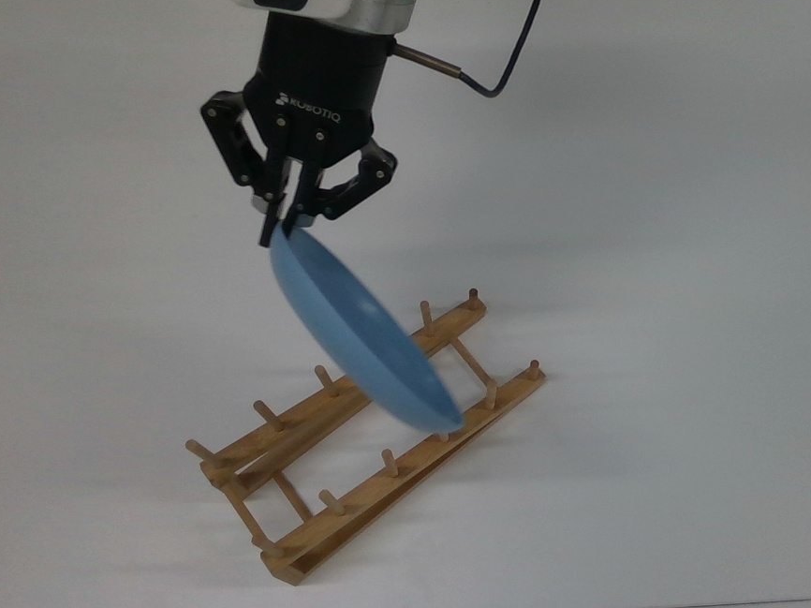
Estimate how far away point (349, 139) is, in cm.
54.0
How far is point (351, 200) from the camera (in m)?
0.561
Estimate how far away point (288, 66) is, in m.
0.492
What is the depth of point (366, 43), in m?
0.497
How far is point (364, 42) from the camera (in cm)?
49.8
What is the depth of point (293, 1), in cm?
44.8
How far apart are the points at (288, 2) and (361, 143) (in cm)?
11.5
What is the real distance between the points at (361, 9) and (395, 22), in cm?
2.7
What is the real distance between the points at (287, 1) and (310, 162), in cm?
12.3
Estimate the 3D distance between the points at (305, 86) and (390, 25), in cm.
6.2
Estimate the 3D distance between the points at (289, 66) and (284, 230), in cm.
12.9
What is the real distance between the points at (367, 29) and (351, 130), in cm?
7.0
